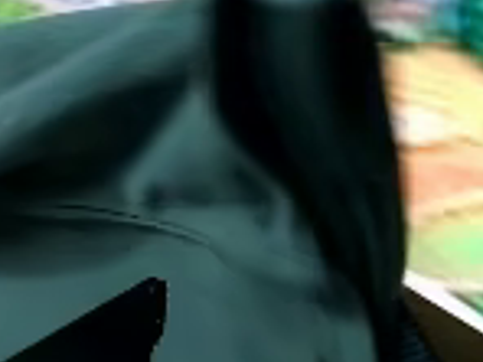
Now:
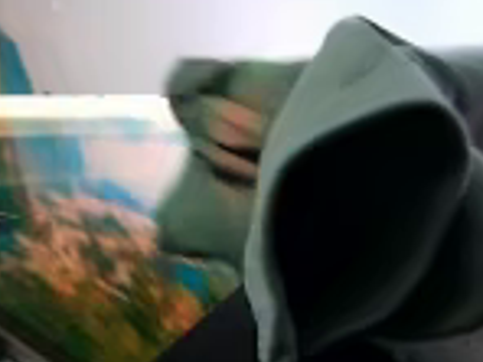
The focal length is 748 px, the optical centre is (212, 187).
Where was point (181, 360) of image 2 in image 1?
on the gripper
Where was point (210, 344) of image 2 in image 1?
on the gripper
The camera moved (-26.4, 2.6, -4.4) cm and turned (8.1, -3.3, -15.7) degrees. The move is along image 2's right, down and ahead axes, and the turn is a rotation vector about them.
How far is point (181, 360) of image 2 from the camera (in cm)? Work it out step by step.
In image 1: it moves with the camera, so can't triangulate
Depth ≈ 12.4 cm
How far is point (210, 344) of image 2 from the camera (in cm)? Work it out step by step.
In image 1: it moves with the camera, so can't triangulate
Depth ≈ 12.9 cm
